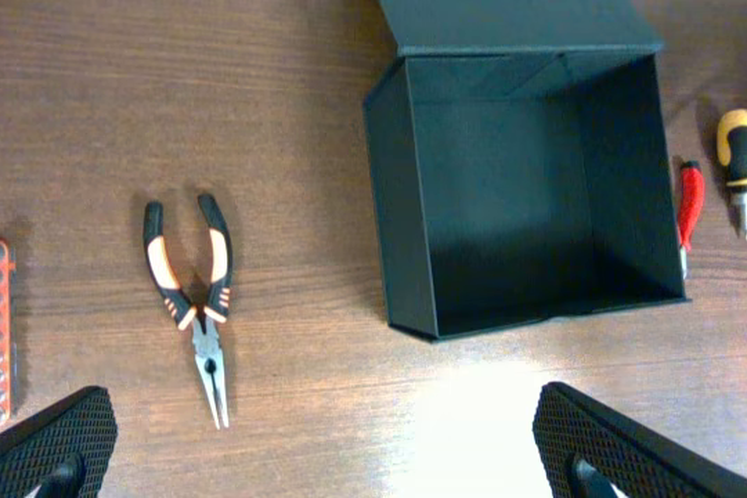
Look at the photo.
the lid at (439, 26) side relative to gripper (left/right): right
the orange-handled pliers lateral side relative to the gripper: left
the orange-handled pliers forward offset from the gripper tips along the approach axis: 185 millimeters
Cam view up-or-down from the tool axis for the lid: up
